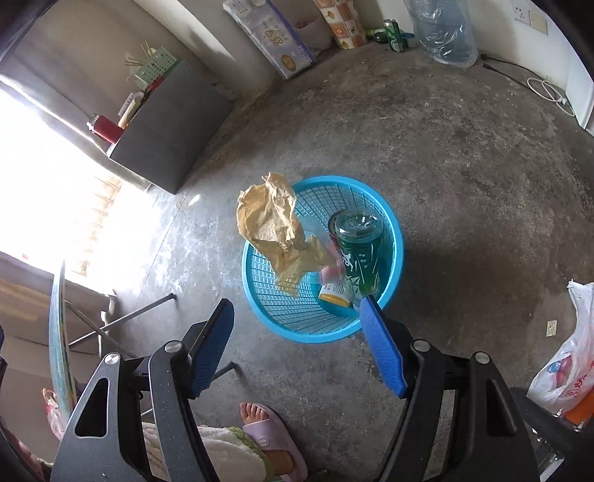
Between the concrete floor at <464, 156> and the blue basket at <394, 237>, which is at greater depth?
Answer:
That would be the concrete floor.
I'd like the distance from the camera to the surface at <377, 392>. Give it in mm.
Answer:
Around 391 mm.
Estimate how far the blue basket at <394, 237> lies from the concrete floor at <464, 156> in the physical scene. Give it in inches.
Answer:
roughly 16.6 in
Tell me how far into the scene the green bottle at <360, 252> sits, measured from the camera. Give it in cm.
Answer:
About 31.0 cm.
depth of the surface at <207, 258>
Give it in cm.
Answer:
It's roughly 74.1 cm from the lens.
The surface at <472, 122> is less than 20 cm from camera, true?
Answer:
No
